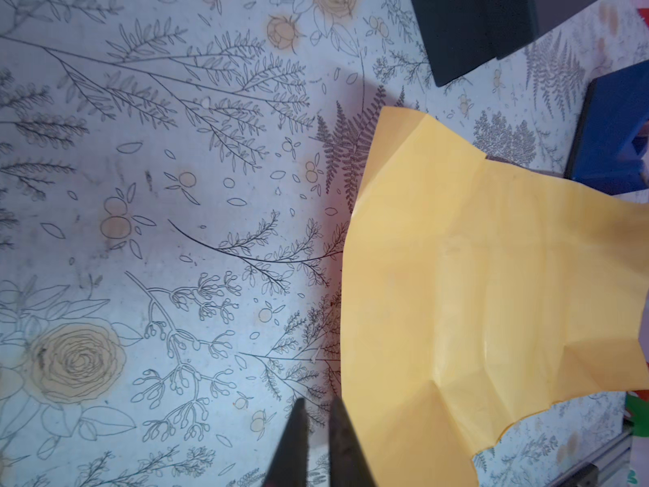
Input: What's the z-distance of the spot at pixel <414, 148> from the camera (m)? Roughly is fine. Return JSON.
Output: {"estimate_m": 0.17}
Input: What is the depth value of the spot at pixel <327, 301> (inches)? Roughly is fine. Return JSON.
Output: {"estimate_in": 8}
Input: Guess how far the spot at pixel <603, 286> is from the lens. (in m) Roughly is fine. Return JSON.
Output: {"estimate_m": 0.42}
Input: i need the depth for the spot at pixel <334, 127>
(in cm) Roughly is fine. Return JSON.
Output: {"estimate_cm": 20}
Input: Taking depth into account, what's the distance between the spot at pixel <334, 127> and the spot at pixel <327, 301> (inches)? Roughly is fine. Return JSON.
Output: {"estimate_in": 5}
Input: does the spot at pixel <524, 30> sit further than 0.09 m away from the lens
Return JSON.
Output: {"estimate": true}
